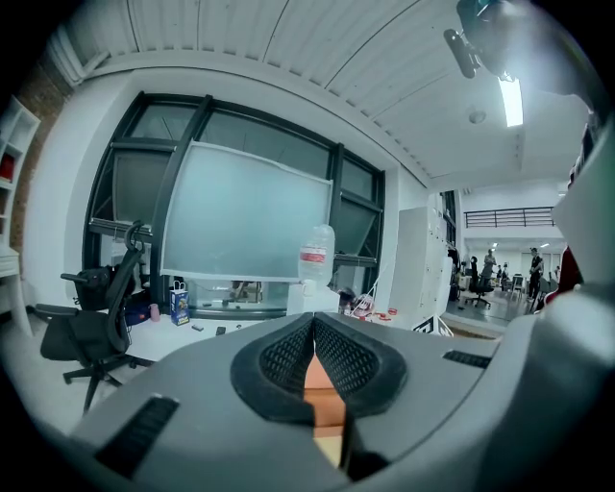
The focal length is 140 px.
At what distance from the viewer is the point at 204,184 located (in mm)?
1099

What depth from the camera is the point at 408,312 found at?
149.2 cm

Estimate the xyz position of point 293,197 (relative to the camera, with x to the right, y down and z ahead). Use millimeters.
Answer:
(-169, -508, 1512)

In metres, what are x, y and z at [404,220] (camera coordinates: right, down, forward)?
(1.285, -0.329, 1.759)

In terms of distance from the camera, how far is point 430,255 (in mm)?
1501

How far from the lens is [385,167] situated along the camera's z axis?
1.993 m

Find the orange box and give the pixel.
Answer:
(323, 402)

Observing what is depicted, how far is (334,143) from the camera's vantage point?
66.26 inches

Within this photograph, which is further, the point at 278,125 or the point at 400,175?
the point at 400,175

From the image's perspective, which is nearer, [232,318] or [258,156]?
[232,318]

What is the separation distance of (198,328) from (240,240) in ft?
2.753

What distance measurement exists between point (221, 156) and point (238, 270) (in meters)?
1.120

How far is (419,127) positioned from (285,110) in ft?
5.604

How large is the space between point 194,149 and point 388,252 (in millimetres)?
2583

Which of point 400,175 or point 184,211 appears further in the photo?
point 400,175

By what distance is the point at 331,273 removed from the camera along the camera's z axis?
1048 mm

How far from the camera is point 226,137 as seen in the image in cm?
120.8

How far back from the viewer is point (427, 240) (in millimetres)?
1449
